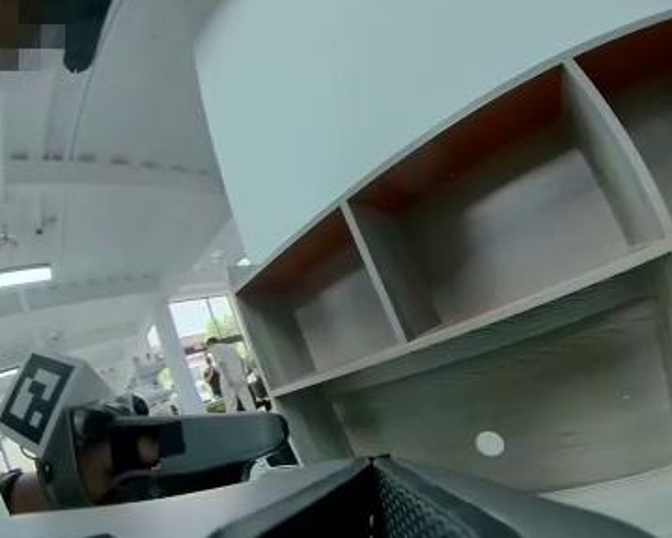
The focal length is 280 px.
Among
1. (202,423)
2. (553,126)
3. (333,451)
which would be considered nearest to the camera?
(202,423)

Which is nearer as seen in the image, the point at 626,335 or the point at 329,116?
the point at 626,335

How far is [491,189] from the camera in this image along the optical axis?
365 mm

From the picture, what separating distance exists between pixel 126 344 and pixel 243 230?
4.492 metres

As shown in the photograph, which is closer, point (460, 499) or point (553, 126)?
point (460, 499)

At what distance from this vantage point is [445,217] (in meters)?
0.410

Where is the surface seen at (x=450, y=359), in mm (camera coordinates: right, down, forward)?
(180, 141, 400)

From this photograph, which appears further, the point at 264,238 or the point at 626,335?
the point at 264,238

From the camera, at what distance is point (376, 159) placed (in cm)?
49.7

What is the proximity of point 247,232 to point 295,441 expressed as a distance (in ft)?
1.676

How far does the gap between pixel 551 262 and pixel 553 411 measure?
0.727 feet

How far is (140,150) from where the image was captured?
1.977m

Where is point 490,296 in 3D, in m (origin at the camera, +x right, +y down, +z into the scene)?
(0.223, 0.035, 0.367)

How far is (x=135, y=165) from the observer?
206.2 cm

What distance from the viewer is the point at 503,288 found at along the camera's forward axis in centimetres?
35.6

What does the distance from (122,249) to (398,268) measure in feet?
11.025

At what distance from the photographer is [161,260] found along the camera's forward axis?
325.7cm

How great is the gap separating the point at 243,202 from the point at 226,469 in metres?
0.684

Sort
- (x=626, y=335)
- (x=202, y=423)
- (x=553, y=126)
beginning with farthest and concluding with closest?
(x=553, y=126), (x=626, y=335), (x=202, y=423)

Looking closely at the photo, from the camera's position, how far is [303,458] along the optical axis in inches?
18.00

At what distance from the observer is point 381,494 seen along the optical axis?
3.19 inches

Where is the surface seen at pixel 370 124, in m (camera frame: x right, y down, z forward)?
(0.058, -0.270, 0.502)

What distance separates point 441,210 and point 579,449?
16.94 inches
